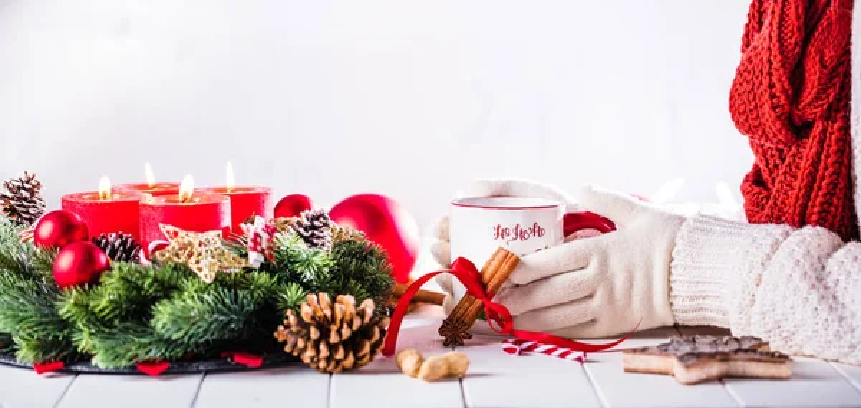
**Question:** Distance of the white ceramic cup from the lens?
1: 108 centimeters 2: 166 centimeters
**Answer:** 1

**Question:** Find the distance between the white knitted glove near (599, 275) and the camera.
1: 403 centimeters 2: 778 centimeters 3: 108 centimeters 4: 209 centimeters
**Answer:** 3

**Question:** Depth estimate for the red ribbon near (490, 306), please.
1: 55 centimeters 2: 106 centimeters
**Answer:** 2

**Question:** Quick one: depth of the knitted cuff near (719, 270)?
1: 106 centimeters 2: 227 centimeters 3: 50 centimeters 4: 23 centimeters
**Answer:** 1

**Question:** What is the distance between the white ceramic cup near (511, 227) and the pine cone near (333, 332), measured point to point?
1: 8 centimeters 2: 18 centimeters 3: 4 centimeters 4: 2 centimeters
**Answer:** 2

